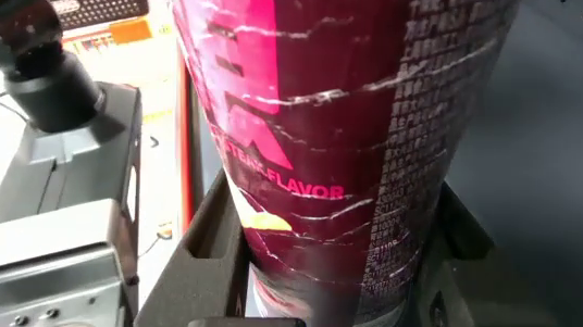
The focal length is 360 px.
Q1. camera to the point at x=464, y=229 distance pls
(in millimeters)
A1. Looks like 89 millimeters.

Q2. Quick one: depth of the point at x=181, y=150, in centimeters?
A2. I'd say 22.4 centimeters.

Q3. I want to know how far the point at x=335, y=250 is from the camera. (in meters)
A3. Looks like 0.074 meters.

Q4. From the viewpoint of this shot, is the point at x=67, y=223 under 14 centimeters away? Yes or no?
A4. no

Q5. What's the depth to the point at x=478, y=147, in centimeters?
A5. Somewhere near 21.3 centimeters.

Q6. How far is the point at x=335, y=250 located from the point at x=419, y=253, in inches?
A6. 1.1 inches

